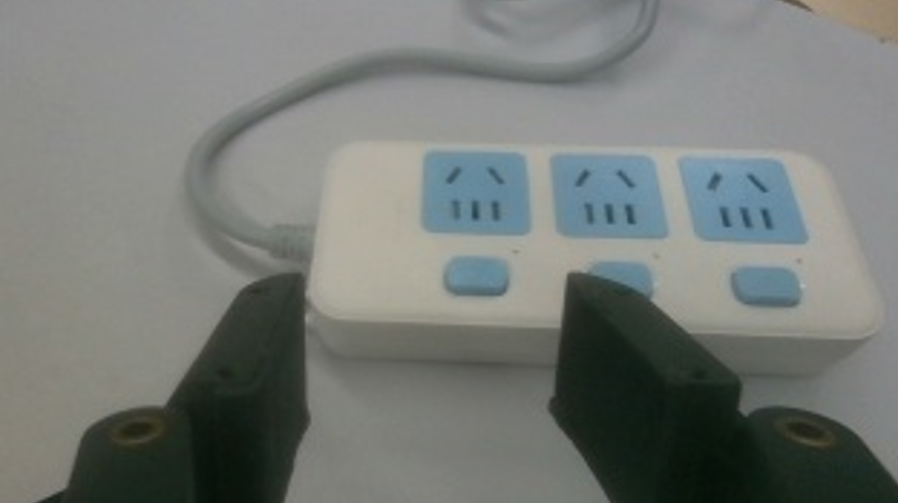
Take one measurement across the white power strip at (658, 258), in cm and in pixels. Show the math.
Physical span ≈ 16.4 cm
Opposite edges: (316, 245), (866, 266)
Span in pixels = sqrt((866 - 316)^2 + (266 - 245)^2) = 550 px
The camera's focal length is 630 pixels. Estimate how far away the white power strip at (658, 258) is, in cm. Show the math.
Distance from the camera = focal length * physical span / span in pixels = 630 * 16.4 / 550 = 18.8 cm
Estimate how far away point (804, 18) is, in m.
0.287
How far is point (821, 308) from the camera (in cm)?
17.7
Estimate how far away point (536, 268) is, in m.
0.187
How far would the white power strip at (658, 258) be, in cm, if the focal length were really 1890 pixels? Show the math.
Distance from the camera = focal length * physical span / span in pixels = 1890 * 16.4 / 550 = 56.4 cm
